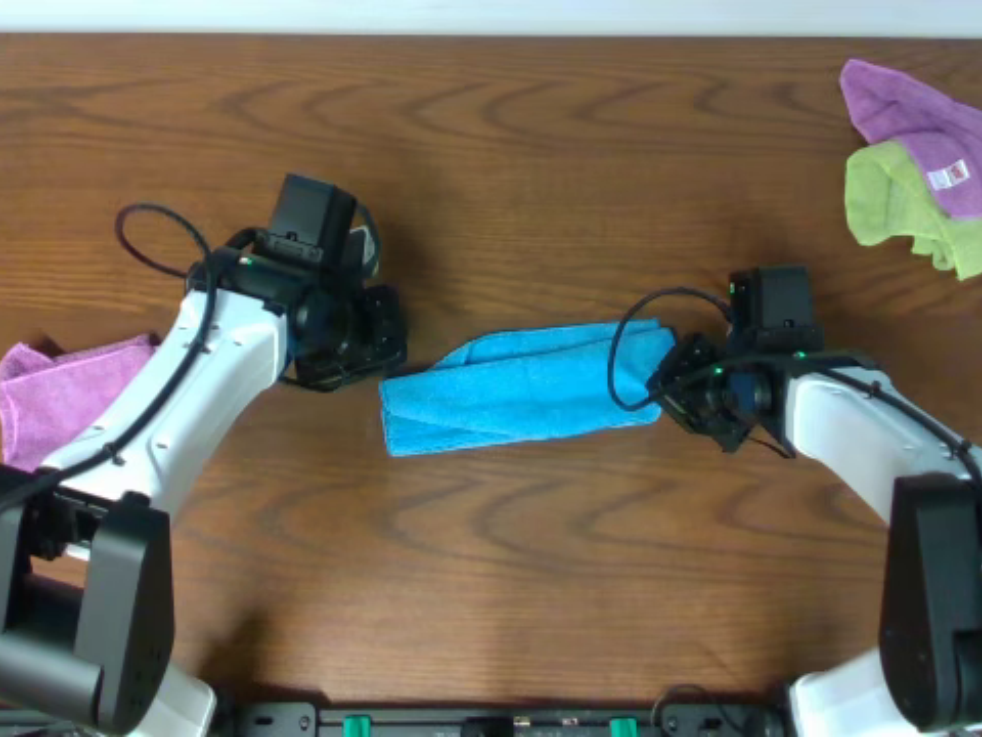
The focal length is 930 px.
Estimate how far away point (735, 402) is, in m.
0.771
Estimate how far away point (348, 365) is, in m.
0.763
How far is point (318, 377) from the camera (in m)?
0.781
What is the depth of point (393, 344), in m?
0.755
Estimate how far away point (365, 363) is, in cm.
76.4
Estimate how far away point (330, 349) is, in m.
0.723
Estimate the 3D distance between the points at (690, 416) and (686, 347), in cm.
6.2
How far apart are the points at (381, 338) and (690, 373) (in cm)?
28.0
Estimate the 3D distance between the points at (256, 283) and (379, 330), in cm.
17.9
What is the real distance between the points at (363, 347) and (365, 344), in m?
0.003
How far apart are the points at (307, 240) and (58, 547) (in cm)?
27.7
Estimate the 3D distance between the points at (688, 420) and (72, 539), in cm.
54.6
